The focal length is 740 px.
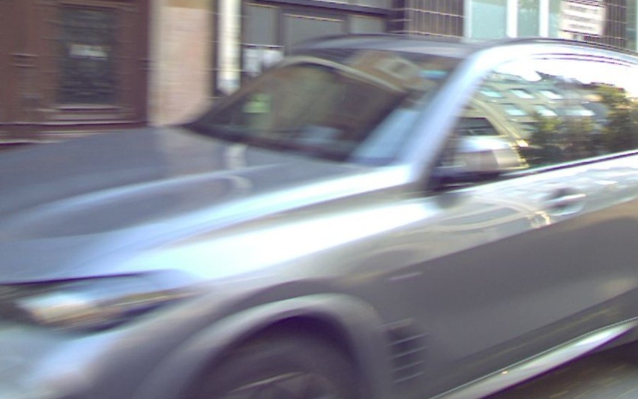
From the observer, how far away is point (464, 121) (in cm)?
295

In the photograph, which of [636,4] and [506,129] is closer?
[506,129]

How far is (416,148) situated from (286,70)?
4.74 feet

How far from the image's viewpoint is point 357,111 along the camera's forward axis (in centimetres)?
463

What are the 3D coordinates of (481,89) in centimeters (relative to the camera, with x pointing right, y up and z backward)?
(66, 43, -300)

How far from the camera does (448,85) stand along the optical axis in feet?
10.0

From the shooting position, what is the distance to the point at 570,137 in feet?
11.2

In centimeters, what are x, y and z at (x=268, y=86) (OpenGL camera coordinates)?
(-27, 59, -400)

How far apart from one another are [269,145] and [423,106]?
2.16 feet

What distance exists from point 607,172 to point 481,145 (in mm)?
974

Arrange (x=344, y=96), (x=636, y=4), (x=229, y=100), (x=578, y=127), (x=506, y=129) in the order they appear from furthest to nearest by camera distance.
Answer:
1. (x=636, y=4)
2. (x=344, y=96)
3. (x=229, y=100)
4. (x=578, y=127)
5. (x=506, y=129)

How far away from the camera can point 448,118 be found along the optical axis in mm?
3002

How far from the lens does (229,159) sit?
2.80m

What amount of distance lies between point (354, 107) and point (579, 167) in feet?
5.08

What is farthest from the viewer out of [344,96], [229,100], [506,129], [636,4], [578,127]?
[636,4]

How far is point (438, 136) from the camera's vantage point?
9.67 feet

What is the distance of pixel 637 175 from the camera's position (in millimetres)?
3709

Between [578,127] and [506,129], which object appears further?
[578,127]

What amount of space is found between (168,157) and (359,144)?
2.44 ft

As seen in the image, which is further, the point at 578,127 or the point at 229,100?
the point at 229,100

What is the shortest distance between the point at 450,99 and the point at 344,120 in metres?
1.57

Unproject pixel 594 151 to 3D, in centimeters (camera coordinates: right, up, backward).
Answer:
(129, 22, -348)

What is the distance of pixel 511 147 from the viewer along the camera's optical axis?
287 cm
